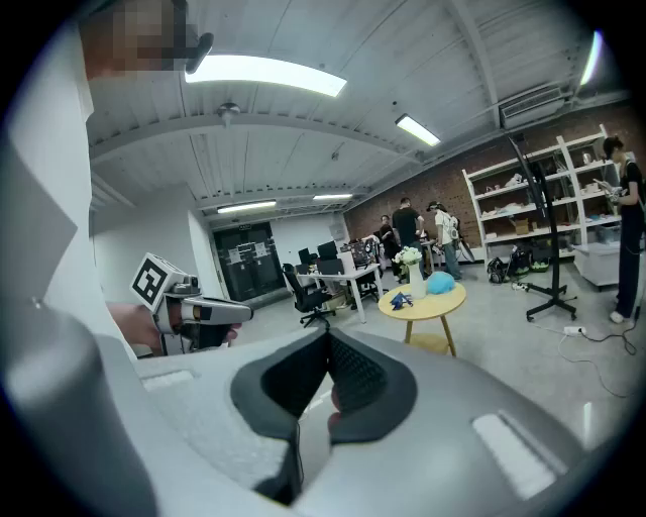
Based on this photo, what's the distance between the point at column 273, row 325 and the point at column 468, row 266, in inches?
Straight line: 170.2 in.
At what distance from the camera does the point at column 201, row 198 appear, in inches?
Maybe 89.4 in.
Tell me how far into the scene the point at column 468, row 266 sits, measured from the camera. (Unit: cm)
265.5 cm from the camera.
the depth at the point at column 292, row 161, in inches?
Roughly 89.7 in from the viewpoint.
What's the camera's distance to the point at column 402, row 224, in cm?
Close to 244.3 cm.
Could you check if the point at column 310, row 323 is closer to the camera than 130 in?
yes
